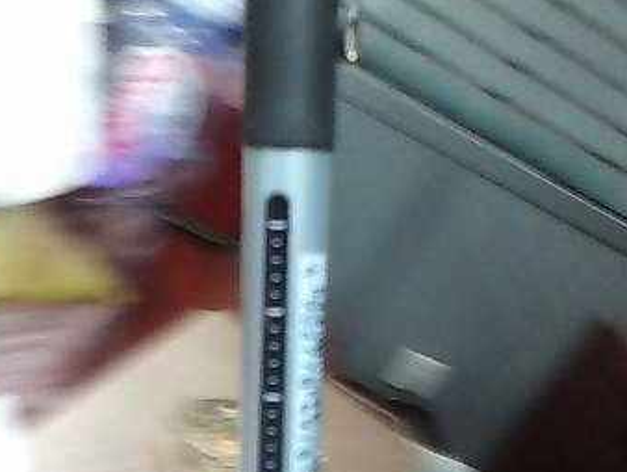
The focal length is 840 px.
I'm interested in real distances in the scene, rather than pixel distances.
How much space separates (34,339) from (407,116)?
1.17m

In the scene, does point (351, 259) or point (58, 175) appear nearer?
point (58, 175)

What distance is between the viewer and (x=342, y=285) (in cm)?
149.8

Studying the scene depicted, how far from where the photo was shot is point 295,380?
0.10 m

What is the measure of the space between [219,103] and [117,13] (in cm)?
5.3

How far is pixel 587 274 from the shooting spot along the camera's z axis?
153.6 cm

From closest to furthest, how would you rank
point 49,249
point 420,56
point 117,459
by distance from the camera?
point 117,459
point 49,249
point 420,56

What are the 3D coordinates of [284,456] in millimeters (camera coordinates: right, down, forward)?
(-3, 26, 98)

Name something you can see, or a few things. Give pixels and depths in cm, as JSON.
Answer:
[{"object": "pen", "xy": [288, 283], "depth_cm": 9.6}]

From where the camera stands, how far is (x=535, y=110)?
1.41 m

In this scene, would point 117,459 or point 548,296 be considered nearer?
point 117,459

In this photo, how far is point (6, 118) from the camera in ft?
0.85

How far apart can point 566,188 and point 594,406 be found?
1.265ft

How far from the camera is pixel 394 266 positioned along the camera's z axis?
4.896 feet

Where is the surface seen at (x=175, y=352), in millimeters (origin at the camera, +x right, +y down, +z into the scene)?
(-41, 34, 250)

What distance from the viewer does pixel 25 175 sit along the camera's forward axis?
0.27 metres

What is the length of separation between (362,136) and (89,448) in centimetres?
122.0

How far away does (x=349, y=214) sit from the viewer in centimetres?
144.3
